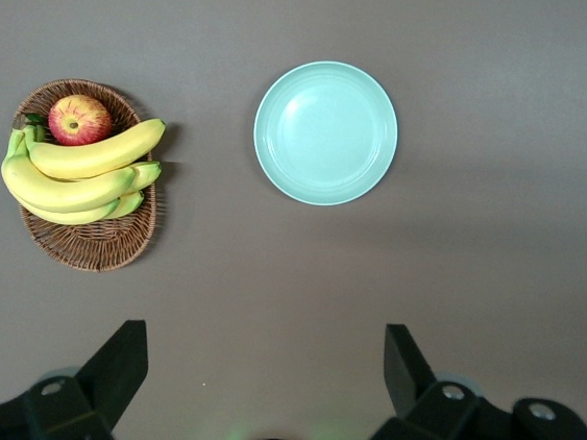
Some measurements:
> Suppose the red-yellow apple exactly fills one box and the plate at <324, 122> exactly fills another. Which box holds the red-yellow apple, the smaller box or the bigger box?
The smaller box
> Would a positive result for the width of the red-yellow apple minus the width of the plate at <324, 122> indicate a calculation mistake?
Yes
> Moving the red-yellow apple which way, right or left, would make it more off-centre in the picture?
Left
> Would swinging the camera right bring the red-yellow apple closer to the middle of the image?
No
